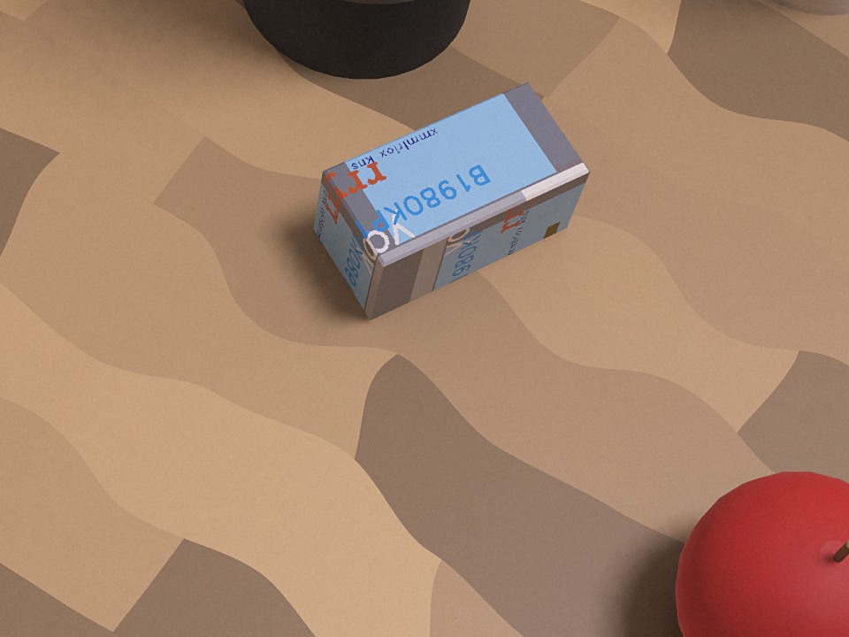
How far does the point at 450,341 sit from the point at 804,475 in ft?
0.378

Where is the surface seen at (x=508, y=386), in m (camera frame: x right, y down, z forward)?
(0.025, 0.020, 0.530)

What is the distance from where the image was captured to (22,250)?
1.733ft

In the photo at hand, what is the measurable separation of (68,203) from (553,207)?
0.145 meters

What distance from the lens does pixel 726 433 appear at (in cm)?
53.2

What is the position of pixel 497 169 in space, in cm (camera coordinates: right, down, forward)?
(2.1, -4.3, 52.1)

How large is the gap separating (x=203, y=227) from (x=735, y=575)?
0.627 feet

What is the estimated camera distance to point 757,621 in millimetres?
452

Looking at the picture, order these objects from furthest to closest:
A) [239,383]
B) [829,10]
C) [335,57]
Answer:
[829,10] > [335,57] > [239,383]

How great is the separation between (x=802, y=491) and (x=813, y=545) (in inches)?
0.68

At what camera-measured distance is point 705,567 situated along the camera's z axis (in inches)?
18.30

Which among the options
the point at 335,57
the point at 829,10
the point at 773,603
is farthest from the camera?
the point at 829,10

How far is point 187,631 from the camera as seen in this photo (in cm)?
48.4

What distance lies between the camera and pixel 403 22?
1.795 ft

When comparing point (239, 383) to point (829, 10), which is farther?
point (829, 10)

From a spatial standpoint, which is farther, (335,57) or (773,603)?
(335,57)

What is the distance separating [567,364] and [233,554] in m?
0.115

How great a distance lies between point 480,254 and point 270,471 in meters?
0.091

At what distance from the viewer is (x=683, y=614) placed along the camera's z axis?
0.474 m

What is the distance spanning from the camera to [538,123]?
530 millimetres

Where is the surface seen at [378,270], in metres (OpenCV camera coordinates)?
(-0.013, -0.014, 0.507)

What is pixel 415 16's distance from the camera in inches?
21.52
